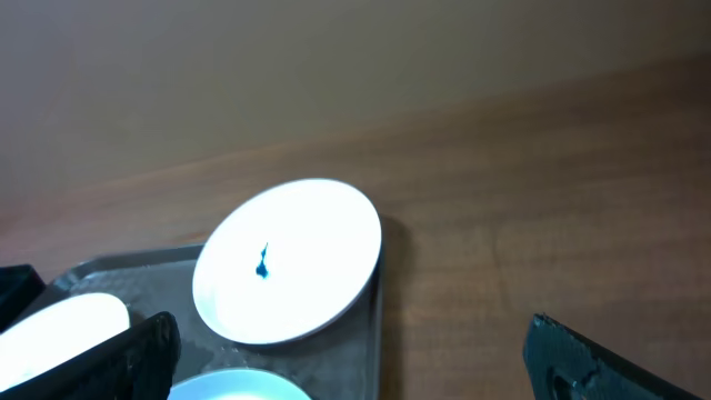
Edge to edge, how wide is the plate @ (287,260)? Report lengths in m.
About 0.179 m

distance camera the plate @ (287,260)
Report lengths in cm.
About 35.2 cm

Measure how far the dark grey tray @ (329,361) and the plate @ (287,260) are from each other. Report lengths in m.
About 0.113 m

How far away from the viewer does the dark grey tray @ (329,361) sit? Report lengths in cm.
About 26.9 cm

